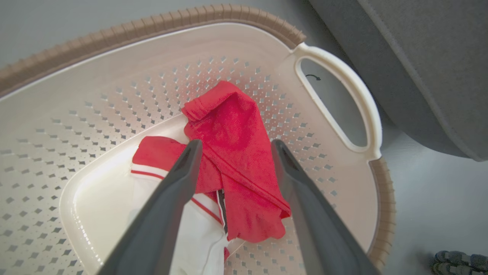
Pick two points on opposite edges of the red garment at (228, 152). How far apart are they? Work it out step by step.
Real span: about 15.9 cm
Endpoints: (210, 90), (255, 242)
Span in the image = sqrt((255 - 210)^2 + (242 - 90)^2) = 159 px
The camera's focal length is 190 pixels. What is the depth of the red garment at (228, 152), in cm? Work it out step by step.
Depth = focal length * real span / span in the image = 190 * 15.9 / 159 = 19.0 cm
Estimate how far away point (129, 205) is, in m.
0.217
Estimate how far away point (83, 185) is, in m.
0.206
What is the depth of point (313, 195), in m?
0.067
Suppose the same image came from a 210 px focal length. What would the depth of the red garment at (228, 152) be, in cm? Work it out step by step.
Depth = focal length * real span / span in the image = 210 * 15.9 / 159 = 21.0 cm
